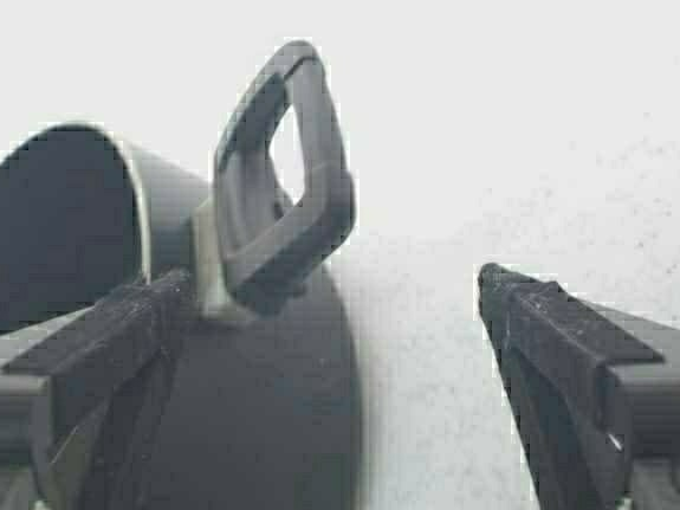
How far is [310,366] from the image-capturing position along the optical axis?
11.25 inches

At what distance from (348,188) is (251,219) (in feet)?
0.16

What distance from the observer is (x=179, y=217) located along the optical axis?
26.4 cm

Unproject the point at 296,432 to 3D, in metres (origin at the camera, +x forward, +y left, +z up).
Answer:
(0.275, 0.016, -0.064)

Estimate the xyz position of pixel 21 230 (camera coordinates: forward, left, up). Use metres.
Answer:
(0.394, 0.163, 0.013)

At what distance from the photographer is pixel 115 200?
38.3cm

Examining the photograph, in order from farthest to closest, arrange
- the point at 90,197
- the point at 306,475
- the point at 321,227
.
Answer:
the point at 90,197
the point at 306,475
the point at 321,227

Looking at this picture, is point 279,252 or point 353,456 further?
point 353,456

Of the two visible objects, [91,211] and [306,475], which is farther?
[91,211]

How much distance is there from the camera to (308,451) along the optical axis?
27.9cm

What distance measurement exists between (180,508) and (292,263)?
0.09 m

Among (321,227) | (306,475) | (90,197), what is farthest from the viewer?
(90,197)

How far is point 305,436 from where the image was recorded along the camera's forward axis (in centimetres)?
27.9

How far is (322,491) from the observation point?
283 millimetres

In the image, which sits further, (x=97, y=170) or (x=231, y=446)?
(x=97, y=170)

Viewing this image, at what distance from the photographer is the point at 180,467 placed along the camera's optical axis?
23.9cm

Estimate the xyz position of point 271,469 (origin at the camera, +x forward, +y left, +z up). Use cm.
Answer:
(26.5, 2.4, -7.4)

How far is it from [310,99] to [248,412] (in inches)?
4.27

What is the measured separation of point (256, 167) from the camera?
0.837 feet

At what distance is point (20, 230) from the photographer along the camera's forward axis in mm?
394

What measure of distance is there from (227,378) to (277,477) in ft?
0.14

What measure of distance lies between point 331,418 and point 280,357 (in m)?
0.04

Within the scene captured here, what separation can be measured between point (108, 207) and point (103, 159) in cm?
3.9
